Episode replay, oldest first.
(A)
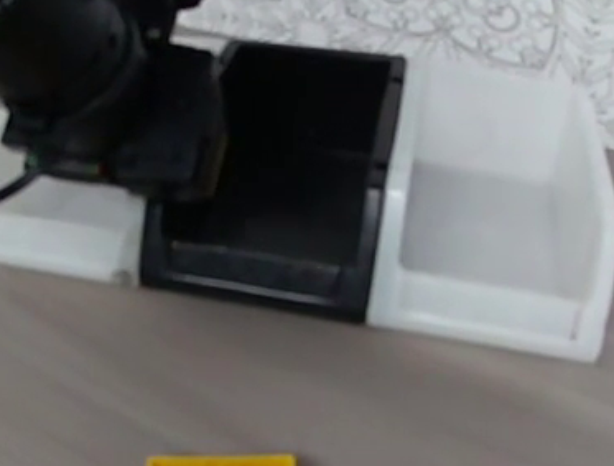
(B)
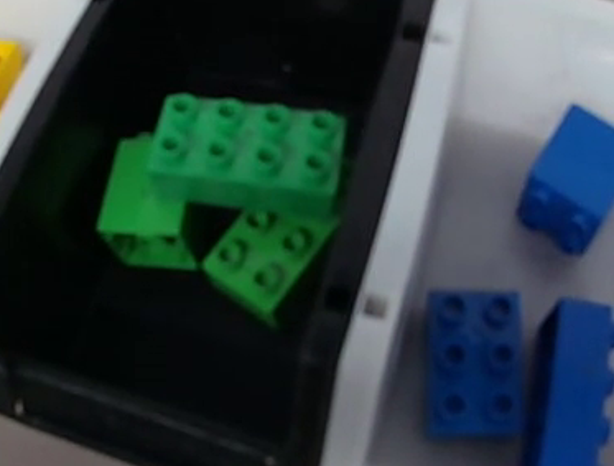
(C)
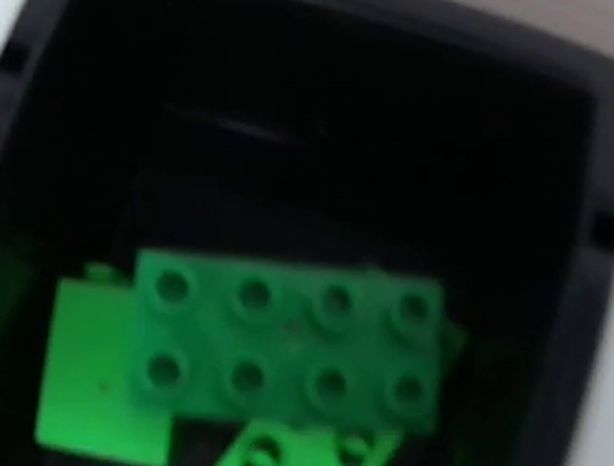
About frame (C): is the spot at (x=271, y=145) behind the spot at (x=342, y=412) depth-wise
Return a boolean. True
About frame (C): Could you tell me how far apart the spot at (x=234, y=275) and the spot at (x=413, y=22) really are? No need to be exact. It's about 6 cm.
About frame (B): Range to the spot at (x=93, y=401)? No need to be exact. I'd estimate 20 cm.
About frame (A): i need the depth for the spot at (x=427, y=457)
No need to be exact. 31 cm, roughly.
